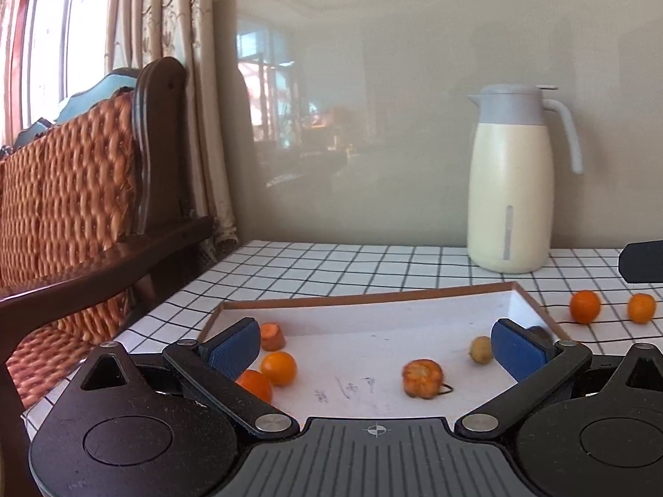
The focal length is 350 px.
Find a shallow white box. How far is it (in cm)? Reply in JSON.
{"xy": [372, 311], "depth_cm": 37.4}
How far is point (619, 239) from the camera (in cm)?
57.3
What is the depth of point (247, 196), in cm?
73.0
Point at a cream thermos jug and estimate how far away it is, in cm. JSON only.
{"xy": [511, 179], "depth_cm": 46.0}
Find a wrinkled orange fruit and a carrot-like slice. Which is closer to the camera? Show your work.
Wrinkled orange fruit: pixel (423, 377), depth ≈ 28.0 cm
Carrot-like slice: pixel (272, 335), depth ≈ 34.1 cm
Comparison: 28.0 < 34.1
Answer: wrinkled orange fruit
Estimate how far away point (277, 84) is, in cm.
63.9
